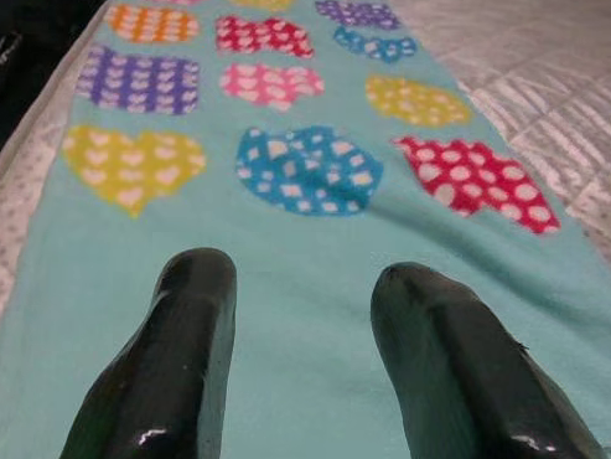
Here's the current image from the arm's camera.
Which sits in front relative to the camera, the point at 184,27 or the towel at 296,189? towel at 296,189
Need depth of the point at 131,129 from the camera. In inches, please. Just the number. 18.8
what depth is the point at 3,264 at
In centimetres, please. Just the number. 32.9
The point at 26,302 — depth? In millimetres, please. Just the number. 303
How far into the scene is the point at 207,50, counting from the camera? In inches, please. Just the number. 25.8
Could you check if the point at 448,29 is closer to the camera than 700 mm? nope
